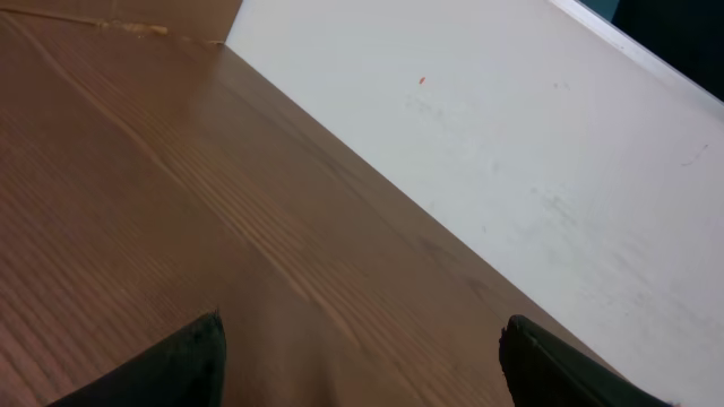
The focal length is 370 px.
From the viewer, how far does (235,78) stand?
610mm

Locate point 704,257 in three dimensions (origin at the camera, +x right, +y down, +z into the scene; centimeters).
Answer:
(47.7, 7.4, 51.1)

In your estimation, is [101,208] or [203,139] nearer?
[101,208]

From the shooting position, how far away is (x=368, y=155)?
2.138ft

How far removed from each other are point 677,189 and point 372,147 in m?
0.45

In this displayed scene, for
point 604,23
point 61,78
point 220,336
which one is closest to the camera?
point 220,336

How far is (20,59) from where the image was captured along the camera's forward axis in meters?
0.36

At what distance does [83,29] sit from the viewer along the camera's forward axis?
1.499ft

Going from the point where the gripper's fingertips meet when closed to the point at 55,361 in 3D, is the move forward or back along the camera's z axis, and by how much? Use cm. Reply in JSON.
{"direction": "forward", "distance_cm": 10.2}

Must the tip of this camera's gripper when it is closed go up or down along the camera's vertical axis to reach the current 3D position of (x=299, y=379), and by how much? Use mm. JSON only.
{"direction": "down", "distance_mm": 95}

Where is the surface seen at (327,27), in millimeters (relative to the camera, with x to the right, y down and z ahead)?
(-63, -298, 618)

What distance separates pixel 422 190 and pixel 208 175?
362 mm

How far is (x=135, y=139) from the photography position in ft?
1.19

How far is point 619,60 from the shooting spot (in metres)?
0.49

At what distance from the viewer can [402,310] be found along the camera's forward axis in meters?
0.40

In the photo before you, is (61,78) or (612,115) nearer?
(61,78)

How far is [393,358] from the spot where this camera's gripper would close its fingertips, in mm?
266

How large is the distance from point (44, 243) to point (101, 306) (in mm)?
60

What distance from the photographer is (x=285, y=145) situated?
533 mm

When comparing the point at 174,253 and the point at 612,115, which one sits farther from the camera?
the point at 612,115

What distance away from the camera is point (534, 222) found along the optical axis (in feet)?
1.91

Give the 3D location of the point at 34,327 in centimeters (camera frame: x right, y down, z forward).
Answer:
(-18.4, 6.9, 20.3)

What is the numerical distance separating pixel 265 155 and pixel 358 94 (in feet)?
0.74

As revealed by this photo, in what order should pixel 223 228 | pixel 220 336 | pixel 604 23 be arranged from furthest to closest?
pixel 604 23, pixel 223 228, pixel 220 336

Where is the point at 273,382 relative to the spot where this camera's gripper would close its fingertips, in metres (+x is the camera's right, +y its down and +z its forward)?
(-0.063, 0.092, 0.162)

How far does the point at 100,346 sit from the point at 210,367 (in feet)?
0.59

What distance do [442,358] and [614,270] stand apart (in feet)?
1.17
